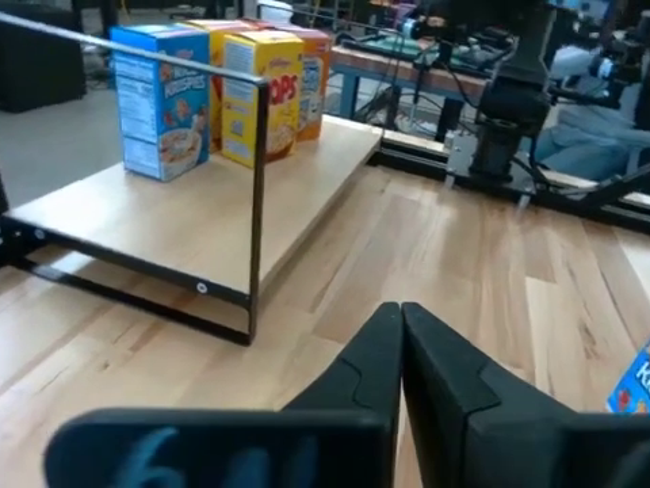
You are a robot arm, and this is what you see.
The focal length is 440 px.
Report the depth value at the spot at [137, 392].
26.7 centimetres
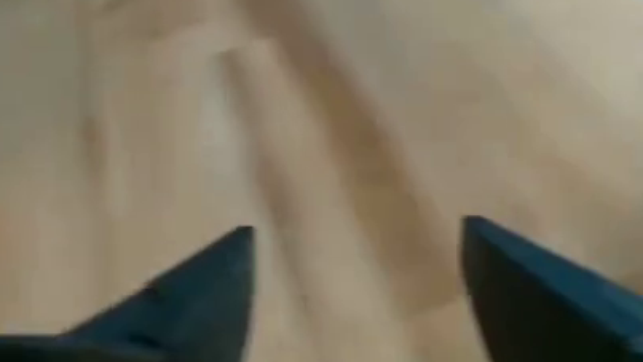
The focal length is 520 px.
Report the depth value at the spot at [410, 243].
27.7 centimetres
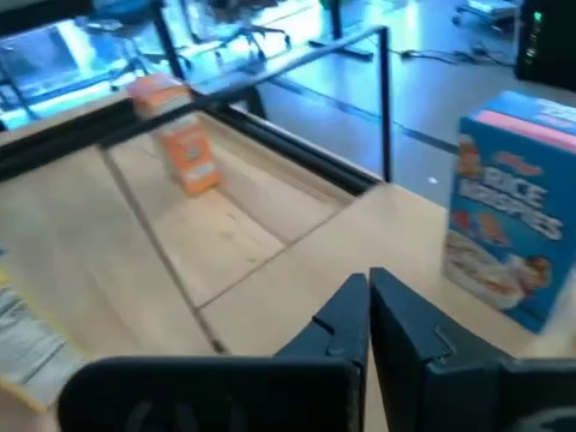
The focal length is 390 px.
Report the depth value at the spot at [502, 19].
303.2 centimetres
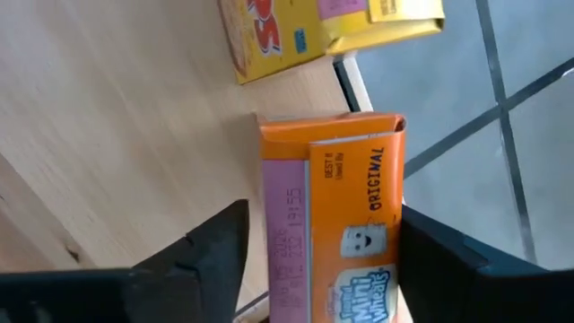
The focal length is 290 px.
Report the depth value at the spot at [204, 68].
18.1 centimetres
